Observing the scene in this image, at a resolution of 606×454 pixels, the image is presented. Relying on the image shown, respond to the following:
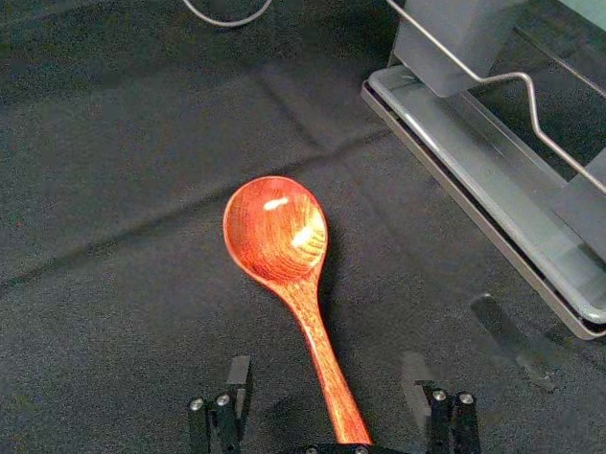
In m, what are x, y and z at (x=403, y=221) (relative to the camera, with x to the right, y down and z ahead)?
(0.068, -0.004, 0.255)

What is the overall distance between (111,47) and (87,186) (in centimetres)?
15.2

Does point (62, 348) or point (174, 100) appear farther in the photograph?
point (174, 100)

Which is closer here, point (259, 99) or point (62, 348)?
point (62, 348)

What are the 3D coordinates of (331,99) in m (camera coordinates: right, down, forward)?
(0.024, -0.107, 0.316)

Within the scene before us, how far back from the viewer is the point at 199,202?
25.1 centimetres

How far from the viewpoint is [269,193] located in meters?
0.235

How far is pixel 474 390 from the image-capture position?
0.202 meters

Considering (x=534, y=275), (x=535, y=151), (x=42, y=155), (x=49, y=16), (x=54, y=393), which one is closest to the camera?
(x=54, y=393)

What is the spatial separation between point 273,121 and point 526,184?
190 mm

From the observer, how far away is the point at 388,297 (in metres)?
0.226

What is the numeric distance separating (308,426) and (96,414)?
0.105m

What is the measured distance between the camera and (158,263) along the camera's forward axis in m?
0.226

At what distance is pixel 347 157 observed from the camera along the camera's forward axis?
0.283 meters

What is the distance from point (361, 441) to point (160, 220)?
0.171 meters

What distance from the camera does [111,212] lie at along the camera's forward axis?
0.242 meters

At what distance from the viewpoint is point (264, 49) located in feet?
1.132

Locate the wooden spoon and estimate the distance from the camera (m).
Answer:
(274, 232), 0.235 m
